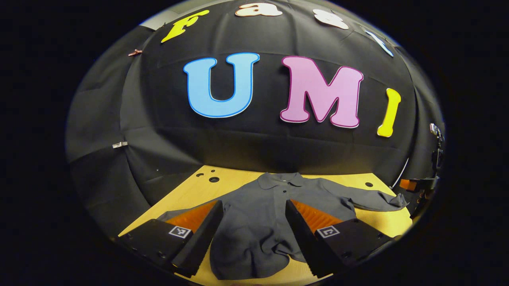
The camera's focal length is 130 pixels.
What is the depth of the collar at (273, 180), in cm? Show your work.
Actual size ≈ 21.5 cm
Edges: (257, 180), (304, 180)
Apparent size = 304 - 257 = 47 px
Depth = focal length * actual size / apparent size = 130 * 21.5 / 47 = 59.5 cm
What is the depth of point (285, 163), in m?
0.59
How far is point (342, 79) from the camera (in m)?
0.34
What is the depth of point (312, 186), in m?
0.49
